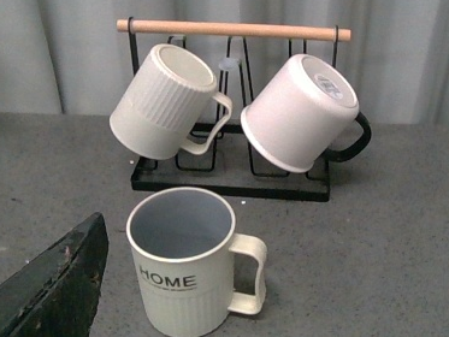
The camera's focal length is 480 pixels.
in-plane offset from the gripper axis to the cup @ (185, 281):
left 59 millimetres / down 207 millimetres
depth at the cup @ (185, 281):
347 millimetres
